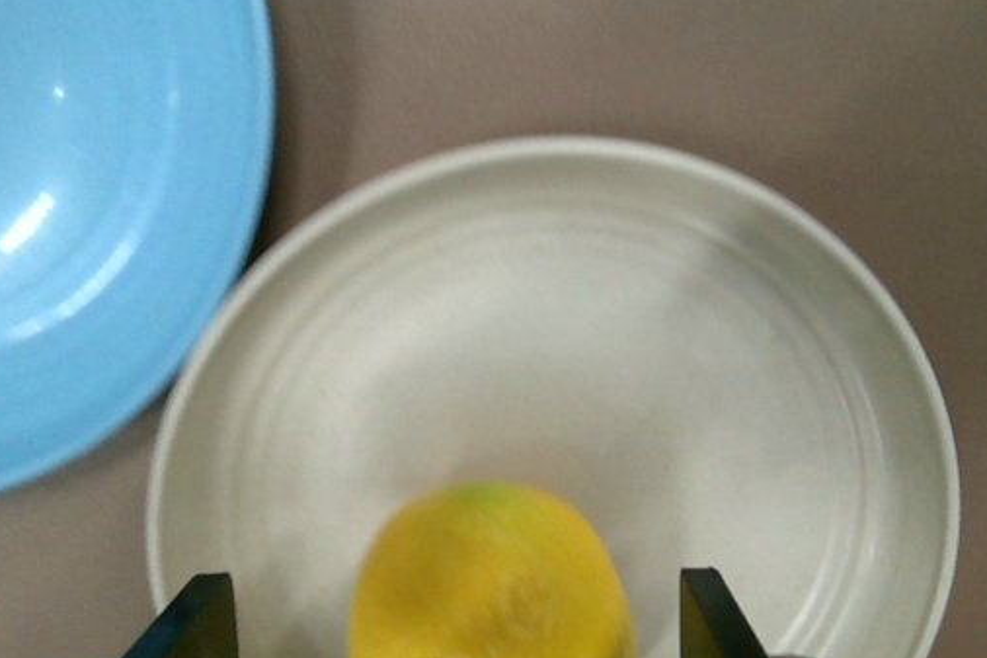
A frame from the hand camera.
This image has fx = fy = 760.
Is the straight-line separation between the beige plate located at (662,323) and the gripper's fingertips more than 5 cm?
Yep.
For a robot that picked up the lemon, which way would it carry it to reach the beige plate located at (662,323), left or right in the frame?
Right.
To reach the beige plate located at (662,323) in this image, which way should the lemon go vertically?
Up.
